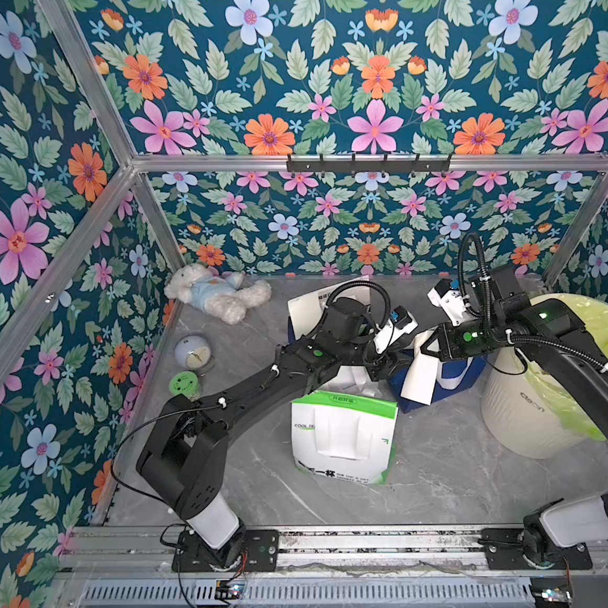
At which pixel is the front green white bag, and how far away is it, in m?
(344, 428), 0.724 m
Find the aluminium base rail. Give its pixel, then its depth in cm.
(127, 550), 77.0 cm
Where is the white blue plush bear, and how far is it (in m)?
(223, 297), 1.041 m
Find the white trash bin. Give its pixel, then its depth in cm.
(516, 405), 71.0 cm
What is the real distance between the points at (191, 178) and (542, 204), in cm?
95.2
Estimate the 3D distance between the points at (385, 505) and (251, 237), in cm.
81.1
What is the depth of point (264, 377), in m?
0.551
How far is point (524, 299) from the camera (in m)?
0.580
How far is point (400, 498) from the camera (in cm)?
82.1
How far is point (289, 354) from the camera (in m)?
0.613
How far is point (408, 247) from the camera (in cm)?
117.7
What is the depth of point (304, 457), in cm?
79.2
